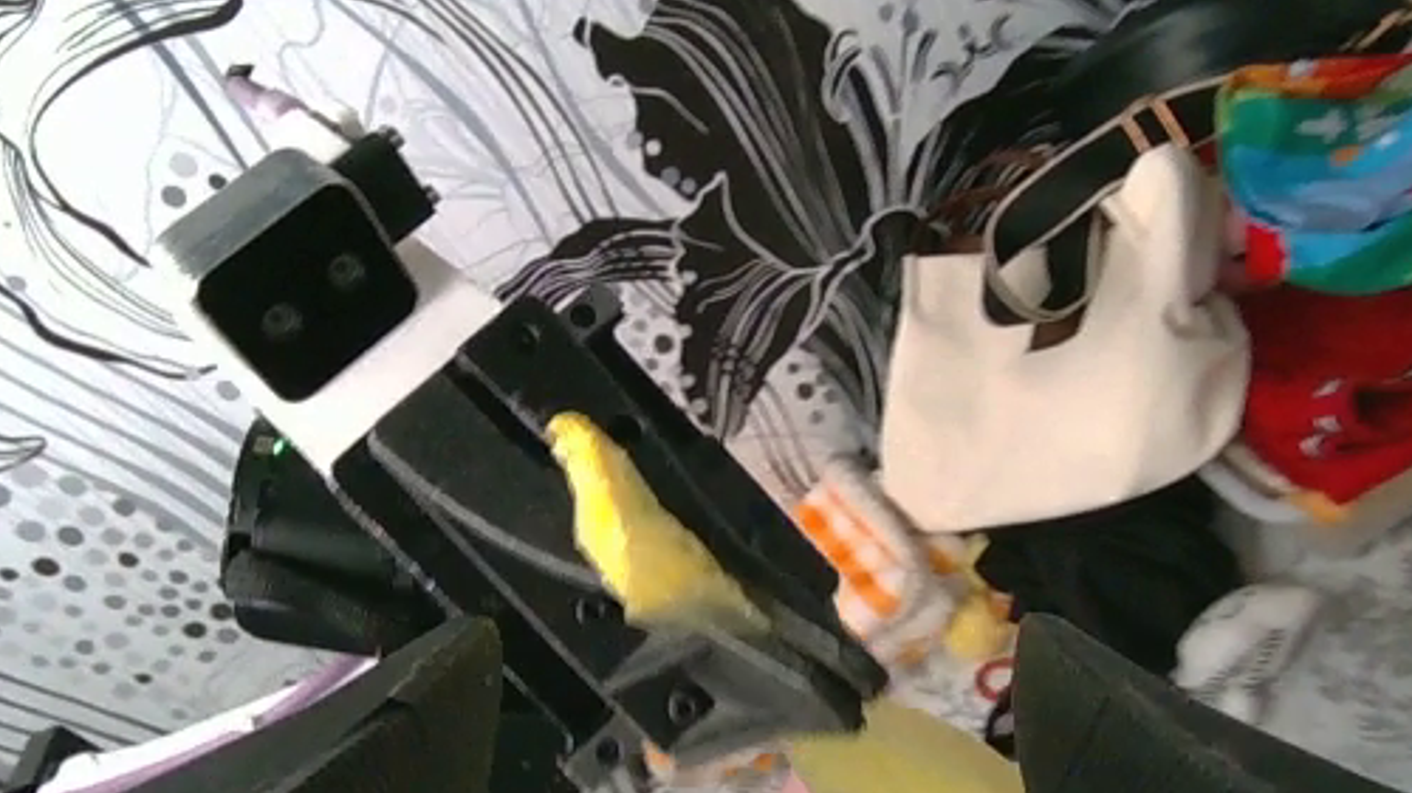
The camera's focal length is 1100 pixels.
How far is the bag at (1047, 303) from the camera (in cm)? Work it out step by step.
Physical size ≈ 21.8 cm
Opposite edges: (1029, 181), (1080, 513)
Size in pixels = √((1080 - 1029)² + (513 - 181)²) = 336 px
Depth = focal length · physical size / size in pixels = 1100 · 21.8 / 336 = 71.4 cm
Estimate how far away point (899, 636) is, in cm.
79.5
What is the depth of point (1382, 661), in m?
0.648
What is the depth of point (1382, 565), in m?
0.684
